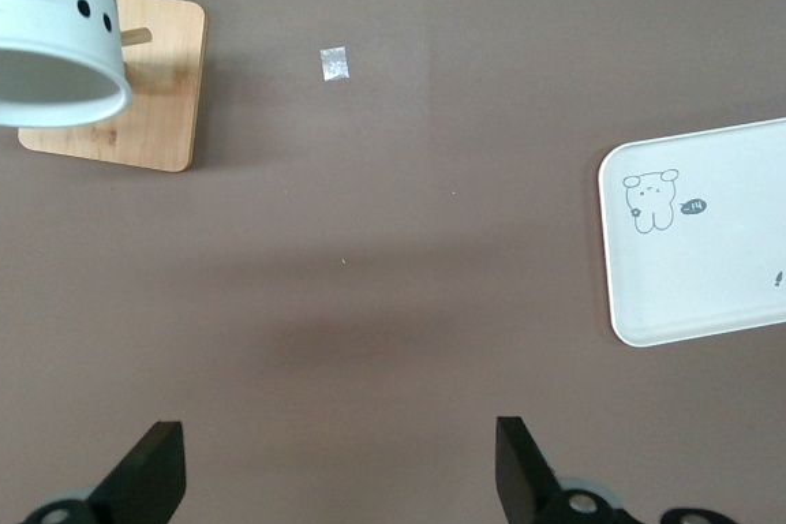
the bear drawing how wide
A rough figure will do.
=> It's about 48 mm across.
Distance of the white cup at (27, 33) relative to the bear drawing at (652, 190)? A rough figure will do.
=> About 545 mm.
